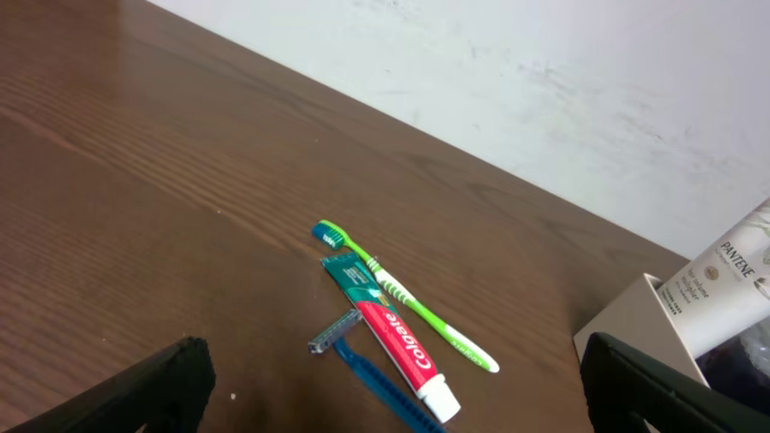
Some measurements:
Q: Fingertips to the toothbrush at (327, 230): how far? In mm, please. A rough figure will do.
A: Approximately 244 millimeters.
Q: How far are you from the white tube? Measure from the fingertips. In mm, please. A rough figure will do.
A: Approximately 270 millimeters.
